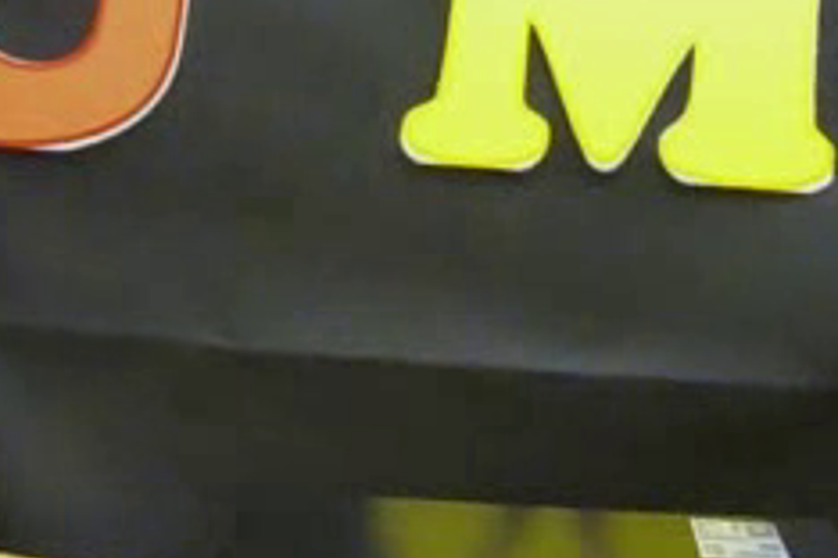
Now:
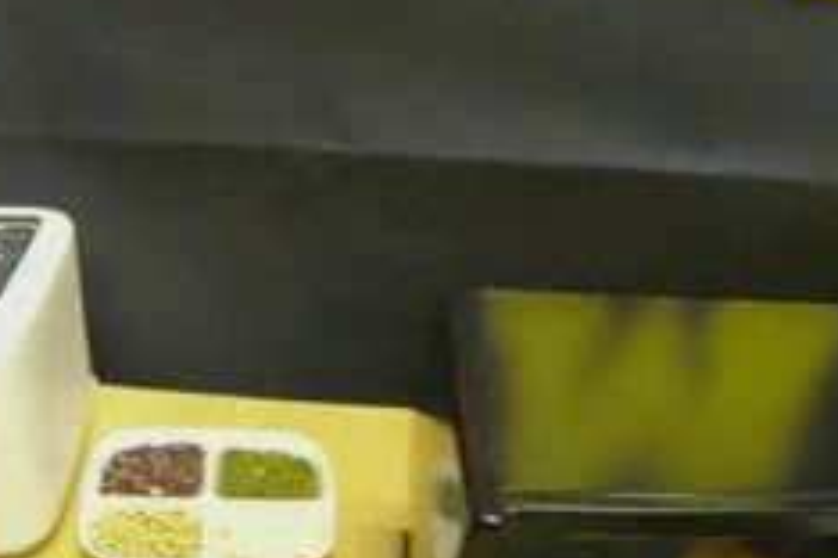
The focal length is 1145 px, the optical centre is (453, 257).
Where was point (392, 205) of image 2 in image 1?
[278, 394]
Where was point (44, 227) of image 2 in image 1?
out of view
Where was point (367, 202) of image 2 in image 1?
[253, 390]
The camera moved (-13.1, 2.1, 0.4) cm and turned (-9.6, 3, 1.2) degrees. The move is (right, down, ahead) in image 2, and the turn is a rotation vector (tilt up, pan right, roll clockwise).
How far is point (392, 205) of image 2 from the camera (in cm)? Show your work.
Same point in image 1: (278, 394)
Lens distortion: too large to triangulate
Estimated depth ~ 85.0 cm
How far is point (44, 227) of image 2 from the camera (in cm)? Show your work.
Same point in image 1: out of view, so can't triangulate
Estimated depth ~ 70.0 cm
